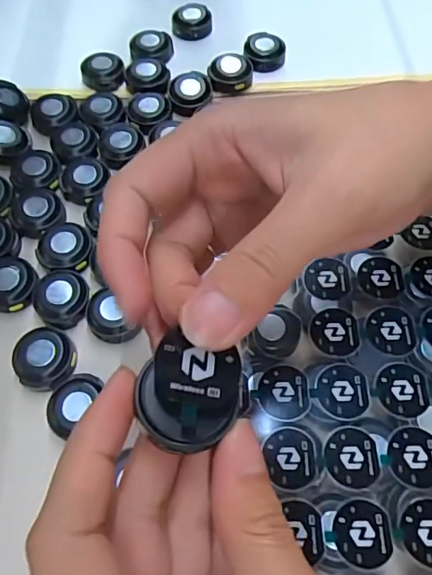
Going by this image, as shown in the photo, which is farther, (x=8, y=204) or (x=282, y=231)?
(x=8, y=204)

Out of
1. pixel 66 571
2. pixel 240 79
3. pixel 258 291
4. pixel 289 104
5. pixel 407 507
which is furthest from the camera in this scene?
pixel 240 79

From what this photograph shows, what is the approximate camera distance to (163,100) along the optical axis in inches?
12.17

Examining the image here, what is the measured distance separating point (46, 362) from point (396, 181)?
17.8 centimetres

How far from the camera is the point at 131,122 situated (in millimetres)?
309

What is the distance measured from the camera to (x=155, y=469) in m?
0.14

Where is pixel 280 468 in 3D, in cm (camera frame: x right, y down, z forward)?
(2.8, 7.8, 21.3)

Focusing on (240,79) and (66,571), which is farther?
(240,79)

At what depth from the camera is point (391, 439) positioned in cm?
21.8

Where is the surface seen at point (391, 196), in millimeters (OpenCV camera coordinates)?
(53, -28, 147)

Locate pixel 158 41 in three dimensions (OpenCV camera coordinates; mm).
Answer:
(-41, -174, 334)

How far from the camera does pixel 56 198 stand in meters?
0.28

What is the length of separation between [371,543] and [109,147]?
247 mm

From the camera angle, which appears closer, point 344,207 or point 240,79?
point 344,207

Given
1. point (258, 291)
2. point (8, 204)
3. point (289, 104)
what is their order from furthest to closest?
point (8, 204)
point (289, 104)
point (258, 291)

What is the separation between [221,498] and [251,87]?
0.28m

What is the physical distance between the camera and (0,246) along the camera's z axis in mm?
264

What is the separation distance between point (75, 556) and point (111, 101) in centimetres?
27.3

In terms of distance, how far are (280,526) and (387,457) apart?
10.6 cm

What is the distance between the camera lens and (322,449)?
21.7 cm

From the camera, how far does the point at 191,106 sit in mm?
314

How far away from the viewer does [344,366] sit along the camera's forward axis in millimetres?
232

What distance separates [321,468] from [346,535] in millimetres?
26
